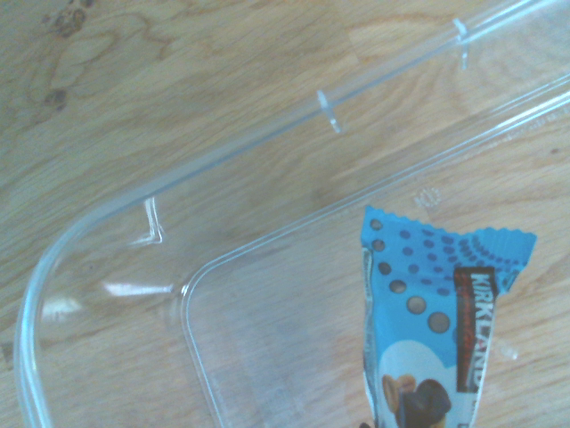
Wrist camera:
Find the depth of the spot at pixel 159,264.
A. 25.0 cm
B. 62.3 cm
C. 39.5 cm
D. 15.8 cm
A
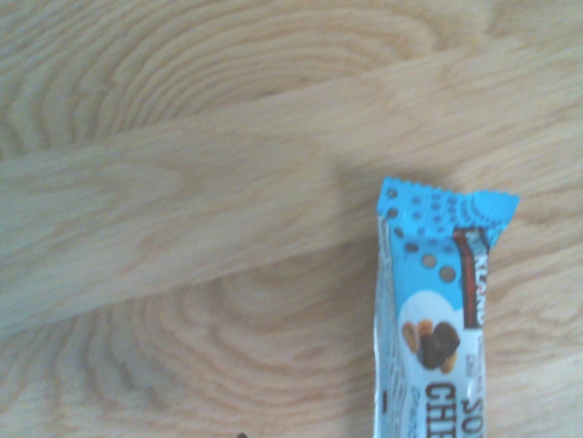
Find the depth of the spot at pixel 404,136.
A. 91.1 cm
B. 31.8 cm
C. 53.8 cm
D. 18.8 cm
D
